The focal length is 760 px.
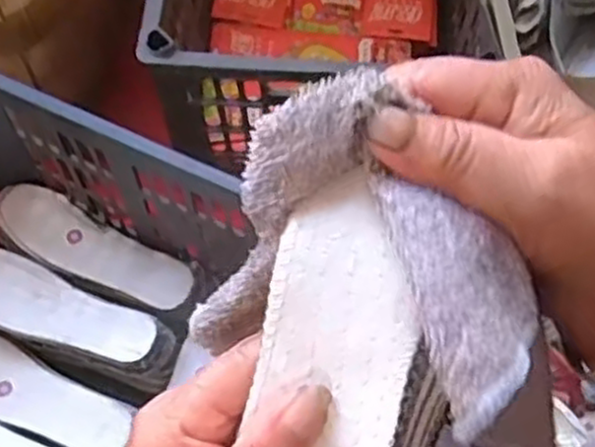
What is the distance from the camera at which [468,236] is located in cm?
22.0

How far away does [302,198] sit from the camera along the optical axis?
0.776 feet

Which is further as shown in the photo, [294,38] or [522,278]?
[294,38]

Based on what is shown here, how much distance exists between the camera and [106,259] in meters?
0.810

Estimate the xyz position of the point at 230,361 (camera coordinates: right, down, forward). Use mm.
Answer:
(-23, 49, 270)

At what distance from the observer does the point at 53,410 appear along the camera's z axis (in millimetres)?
789

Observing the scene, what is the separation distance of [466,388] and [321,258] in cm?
6.0

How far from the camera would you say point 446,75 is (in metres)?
0.231

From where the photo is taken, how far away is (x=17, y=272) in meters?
0.789

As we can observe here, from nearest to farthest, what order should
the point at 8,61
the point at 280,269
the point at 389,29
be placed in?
1. the point at 280,269
2. the point at 8,61
3. the point at 389,29

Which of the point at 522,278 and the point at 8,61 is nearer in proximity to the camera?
the point at 522,278

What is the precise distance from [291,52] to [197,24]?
0.128 metres

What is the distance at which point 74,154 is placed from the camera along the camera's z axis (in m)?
0.728

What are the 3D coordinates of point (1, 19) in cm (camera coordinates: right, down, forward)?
(-27.6, -19.1, 73.5)

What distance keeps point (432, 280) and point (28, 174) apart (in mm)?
687

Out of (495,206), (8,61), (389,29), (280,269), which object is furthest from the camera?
(389,29)

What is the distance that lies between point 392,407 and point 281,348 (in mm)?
41

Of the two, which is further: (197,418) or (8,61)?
(8,61)

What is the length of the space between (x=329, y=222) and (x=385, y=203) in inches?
0.81

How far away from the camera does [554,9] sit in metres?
0.828

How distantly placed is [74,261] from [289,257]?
2.001 ft

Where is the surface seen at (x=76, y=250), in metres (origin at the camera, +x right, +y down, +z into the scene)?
(-0.229, 0.028, 0.811)

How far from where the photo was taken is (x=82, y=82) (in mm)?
911
